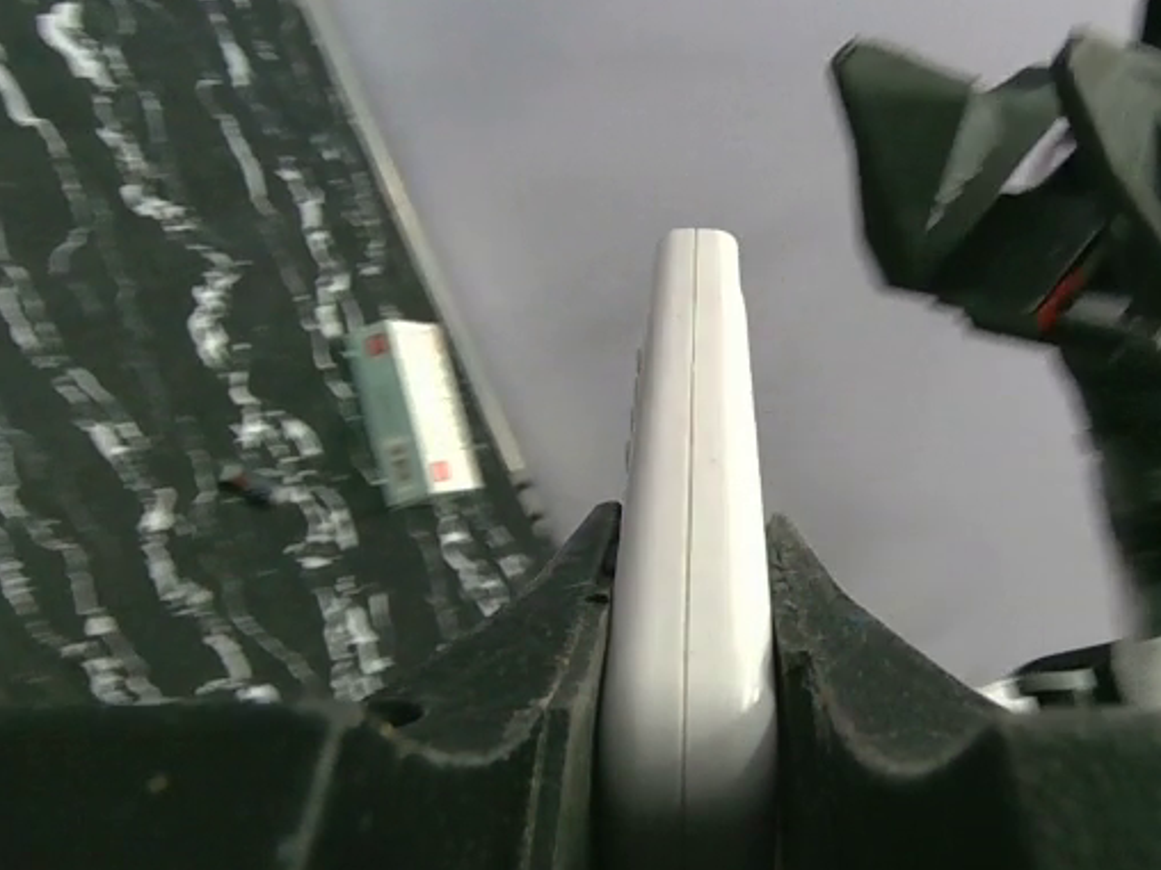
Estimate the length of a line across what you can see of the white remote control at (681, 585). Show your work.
Real size ≈ 1.6 cm
Edge pixels: (613, 585), (769, 585)
Size in pixels = 769 - 613 = 156 px
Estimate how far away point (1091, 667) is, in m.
0.58
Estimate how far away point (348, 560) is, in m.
0.55
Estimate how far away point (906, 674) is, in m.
0.09
